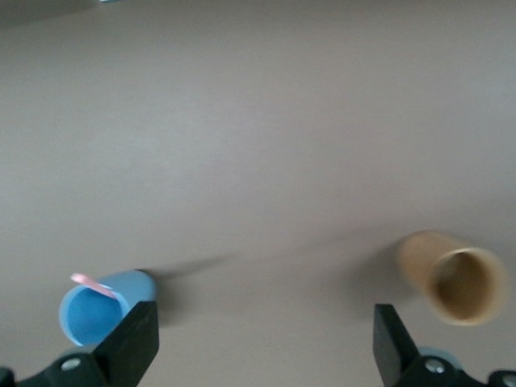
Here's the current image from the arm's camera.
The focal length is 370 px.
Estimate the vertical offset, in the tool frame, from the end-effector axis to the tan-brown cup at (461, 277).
10.5 centimetres down
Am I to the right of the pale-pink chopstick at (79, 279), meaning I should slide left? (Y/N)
Y
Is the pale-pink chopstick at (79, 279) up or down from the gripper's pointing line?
down
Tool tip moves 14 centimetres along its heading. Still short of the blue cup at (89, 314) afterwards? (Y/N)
Y
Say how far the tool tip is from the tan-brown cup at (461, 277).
39.5 centimetres
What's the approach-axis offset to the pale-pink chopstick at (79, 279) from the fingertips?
26.3 centimetres
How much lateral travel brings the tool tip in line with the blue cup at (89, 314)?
24.8 centimetres to the left
